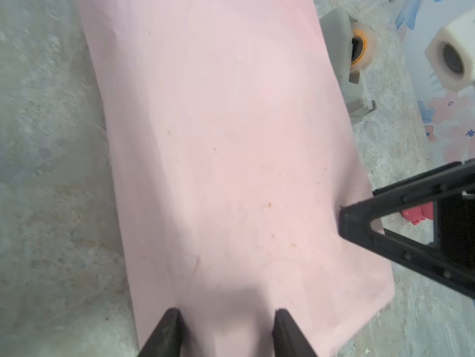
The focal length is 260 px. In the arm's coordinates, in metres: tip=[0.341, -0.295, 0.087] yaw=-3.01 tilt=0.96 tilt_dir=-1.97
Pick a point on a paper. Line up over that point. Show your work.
Paper: pixel (237, 168)
Going straight down, the gripper lands at: (231, 318)
Gap right in the picture ≈ 0.001 m
Gap up in the picture ≈ 0.054 m
Picture right, in the arm's axes = (cos(yaw), sin(yaw)) = (cos(-3.01), sin(-3.01)) = (-0.991, -0.131)
Picture up, in the arm's axes = (-sin(yaw), cos(yaw)) = (0.131, -0.991)
Move = gap right × picture right + gap up × picture up = 0.001 × (-0.991, -0.131) + 0.054 × (0.131, -0.991) = (0.006, -0.054) m
New position = tip + move = (0.341, -0.295) + (0.006, -0.054) = (0.347, -0.349) m
Length of the move = √(0.006² + (-0.054)²) = 0.054 m
Lined up already (within 0.02 m)? 0.054 ≥ 0.02, so no
